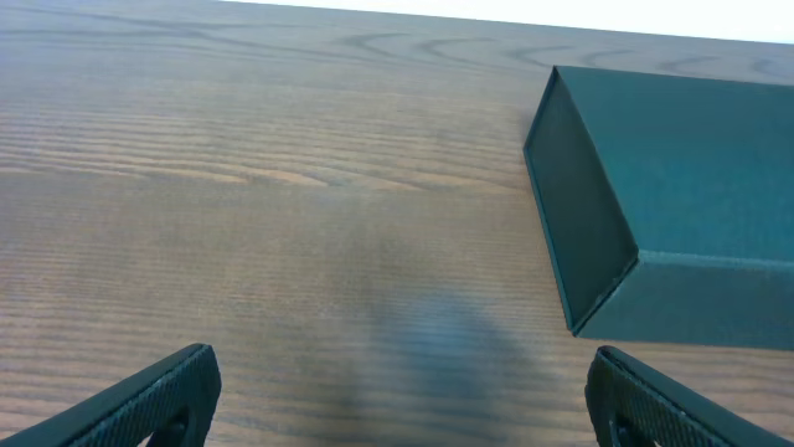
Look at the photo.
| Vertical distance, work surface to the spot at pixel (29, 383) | 0 centimeters |
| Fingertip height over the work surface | 13 centimeters |
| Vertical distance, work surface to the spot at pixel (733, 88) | 9 centimeters |
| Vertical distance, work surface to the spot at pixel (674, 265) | 8 centimeters |
